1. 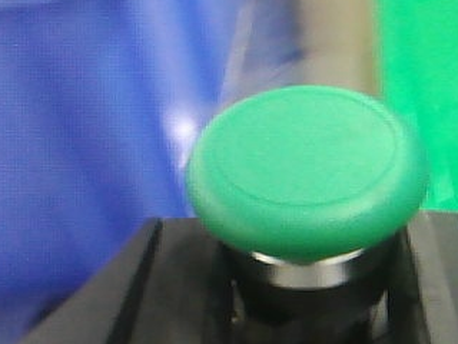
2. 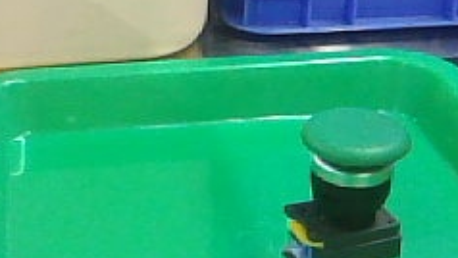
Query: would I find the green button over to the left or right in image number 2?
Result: Right.
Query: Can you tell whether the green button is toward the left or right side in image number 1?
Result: Right.
